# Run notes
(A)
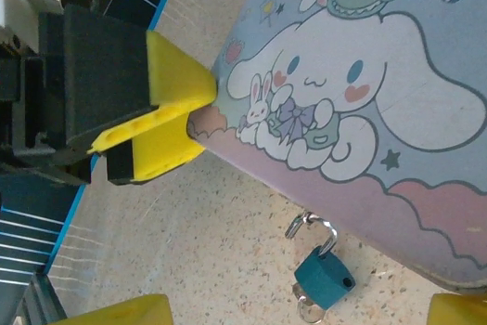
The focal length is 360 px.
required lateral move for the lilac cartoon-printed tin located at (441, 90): right
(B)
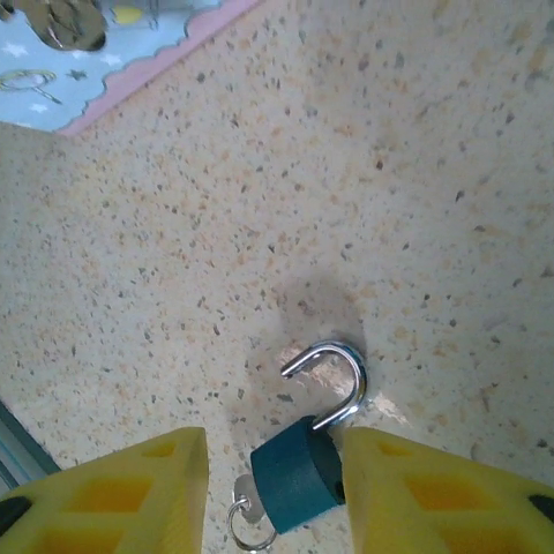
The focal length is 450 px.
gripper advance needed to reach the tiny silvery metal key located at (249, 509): 3.0 centimetres
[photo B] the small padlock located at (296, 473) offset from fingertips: 0.6 centimetres to the right, 2.7 centimetres down and 1.7 centimetres forward
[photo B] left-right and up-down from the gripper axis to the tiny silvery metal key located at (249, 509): 0.8 centimetres to the left and 5.9 centimetres down
